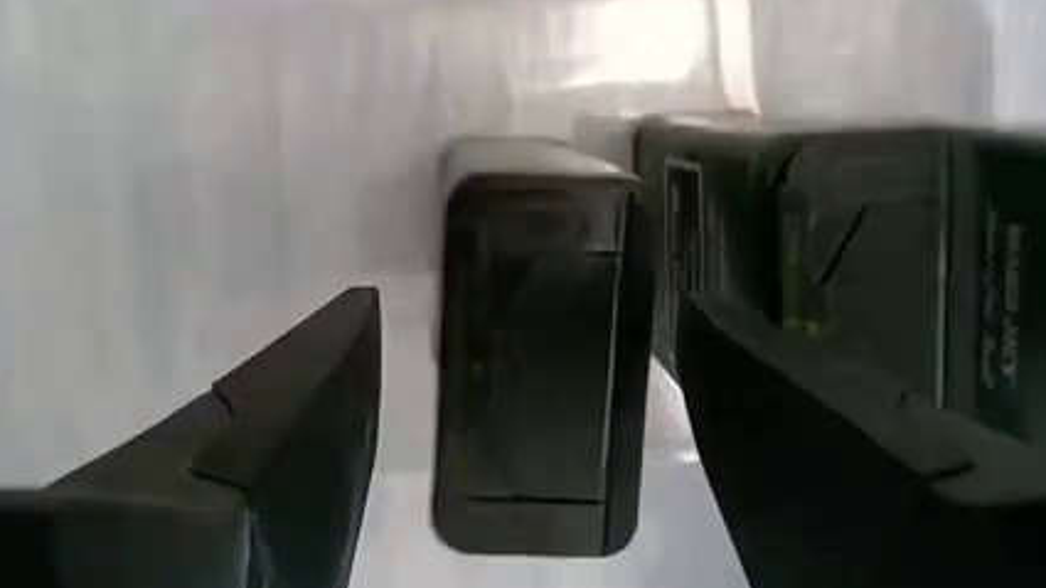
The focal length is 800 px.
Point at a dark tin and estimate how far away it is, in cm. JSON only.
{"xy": [535, 343], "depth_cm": 11.2}
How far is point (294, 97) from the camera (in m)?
0.192
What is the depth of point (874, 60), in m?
0.194
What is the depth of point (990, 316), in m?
0.117
